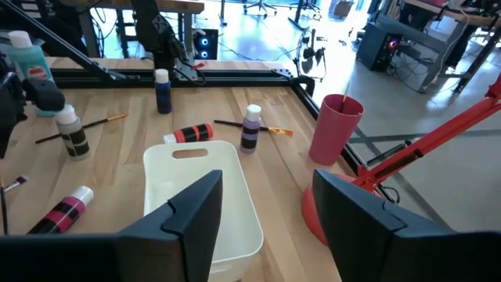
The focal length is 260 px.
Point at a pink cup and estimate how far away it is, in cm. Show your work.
Pixel: (337, 124)
Opposite edges: (316, 124), (350, 135)
Apparent size = √((350 − 316)² + (135 − 124)²) = 36 px
Real size ≈ 6.4 cm
Distance = focal length × real size / apparent size = 260 × 6.4 / 36 = 46.2 cm
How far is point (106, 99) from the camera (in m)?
0.61
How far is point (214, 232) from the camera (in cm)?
9.0
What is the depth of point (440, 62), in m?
2.72
